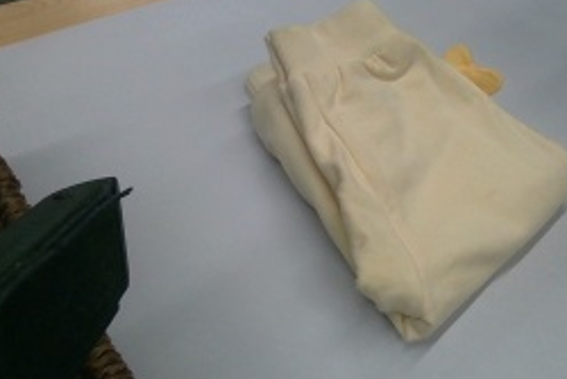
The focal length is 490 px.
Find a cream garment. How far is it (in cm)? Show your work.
Location: (434, 182)
Endpoints: (274, 32), (505, 263)
Size in pixels = √((505 − 274)² + (263 − 32)²) = 327 px
Physical size ≈ 18.7 cm
Distance from the camera = focal length × physical size / size in pixels = 490 × 18.7 / 327 = 28.0 cm
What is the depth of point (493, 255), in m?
0.26
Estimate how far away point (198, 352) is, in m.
0.23
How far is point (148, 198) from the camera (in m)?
0.29
